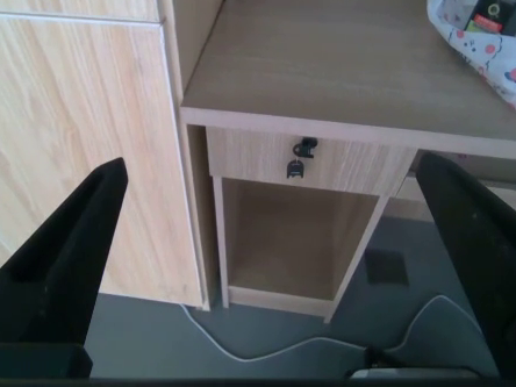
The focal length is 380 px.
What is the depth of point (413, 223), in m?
1.173
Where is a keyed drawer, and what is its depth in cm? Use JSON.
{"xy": [363, 167], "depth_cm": 54.4}
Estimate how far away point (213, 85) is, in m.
0.526
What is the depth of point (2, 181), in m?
0.675
